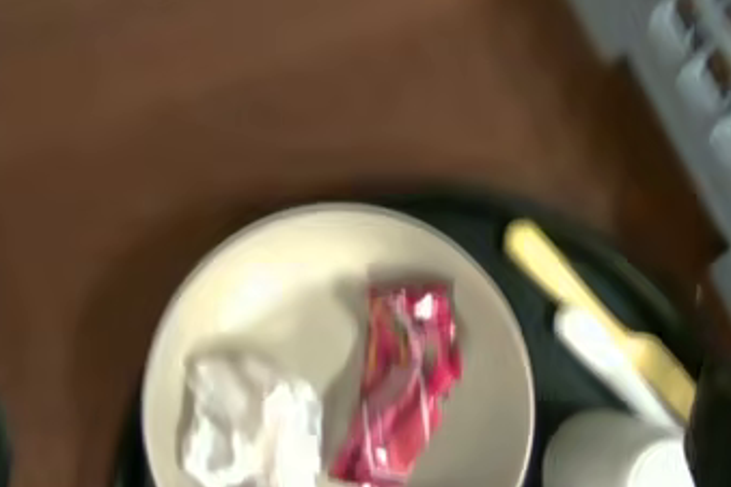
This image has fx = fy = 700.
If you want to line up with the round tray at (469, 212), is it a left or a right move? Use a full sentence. Horizontally, the round tray is offset from the gripper to the right.
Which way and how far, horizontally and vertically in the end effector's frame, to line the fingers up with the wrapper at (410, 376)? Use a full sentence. In the end effector's frame, pointing the fingers straight at the wrapper at (410, 376) calls for a shift of 1.3 inches to the right and 7.8 inches down.
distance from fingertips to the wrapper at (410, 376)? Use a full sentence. The distance from the fingertips to the wrapper at (410, 376) is 11.9 inches.
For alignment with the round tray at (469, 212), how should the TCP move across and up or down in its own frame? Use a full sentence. To line the gripper up with the round tray at (469, 212) in its own frame, it should move 2.9 inches to the right and 5.8 inches down.
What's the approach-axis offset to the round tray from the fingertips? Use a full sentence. Measured along the approach axis, the fingertips are short of the round tray by 12.5 inches.
